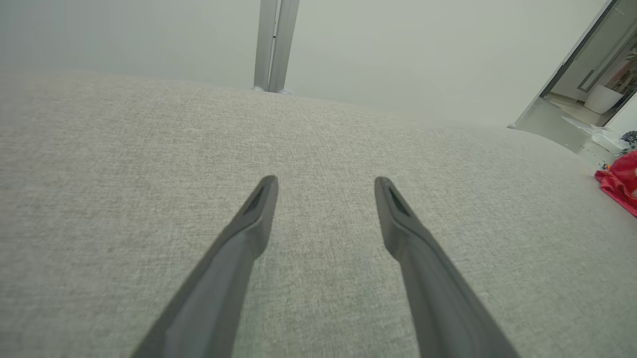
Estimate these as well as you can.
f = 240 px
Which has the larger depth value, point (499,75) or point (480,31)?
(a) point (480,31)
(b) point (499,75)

b

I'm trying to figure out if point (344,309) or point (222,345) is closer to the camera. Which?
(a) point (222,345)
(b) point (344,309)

a

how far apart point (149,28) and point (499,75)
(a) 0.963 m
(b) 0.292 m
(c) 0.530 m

a

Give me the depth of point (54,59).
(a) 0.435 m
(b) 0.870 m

a

